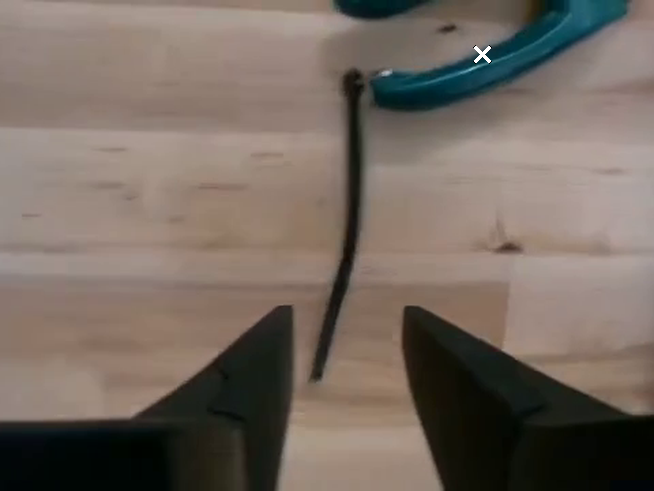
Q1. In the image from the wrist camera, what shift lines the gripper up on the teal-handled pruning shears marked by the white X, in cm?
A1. 5.4 to the right, 6.5 up

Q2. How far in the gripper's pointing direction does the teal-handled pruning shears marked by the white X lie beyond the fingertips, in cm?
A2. 8.7

